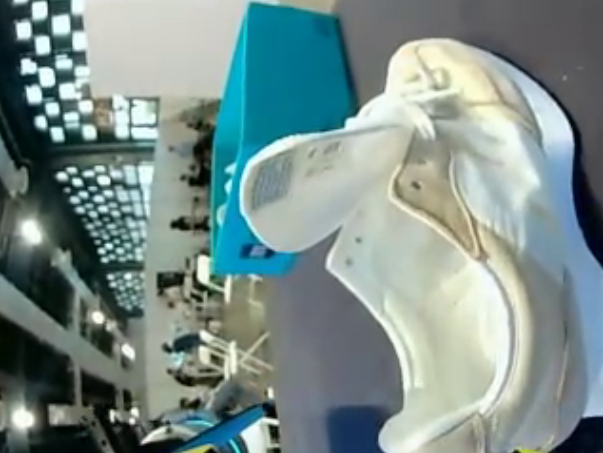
How far is the spot at (166,195) beyond the spot at (324,160) as seen from the camera?
Answer: 7301 millimetres.
I need to know which of the spot at (508,313) and the spot at (356,67) is farther from the camera.
Answer: The spot at (356,67).
Work out how far the spot at (478,137) is from the spot at (356,67).
Answer: 345 millimetres.
Report the depth value at the spot at (478,137).
Answer: 181 millimetres.
If you measured straight from the spot at (324,160) to the spot at (166,195) with a ruler, what would you get?
Answer: 7785 millimetres.
Where along the depth axis is the spot at (573,246), counting from the camera?
Answer: 163 millimetres.
I want to know how far the spot at (213,61) is from the camera.
Answer: 5830 millimetres.
